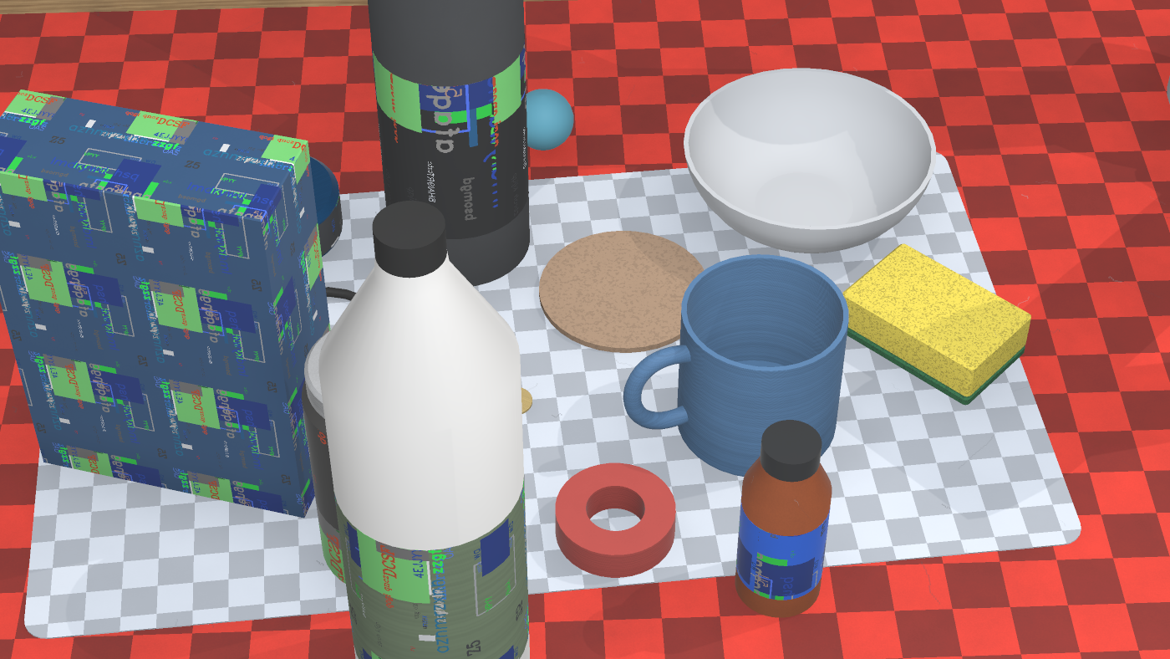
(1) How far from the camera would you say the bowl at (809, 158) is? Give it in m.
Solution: ~1.37 m
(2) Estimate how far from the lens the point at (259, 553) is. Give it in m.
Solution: ~1.15 m
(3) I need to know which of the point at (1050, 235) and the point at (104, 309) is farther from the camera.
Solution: the point at (1050, 235)
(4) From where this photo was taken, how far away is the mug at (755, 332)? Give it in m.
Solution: ~1.23 m
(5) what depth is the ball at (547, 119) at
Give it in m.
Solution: ~1.36 m
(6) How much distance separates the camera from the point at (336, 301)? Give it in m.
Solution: ~1.29 m
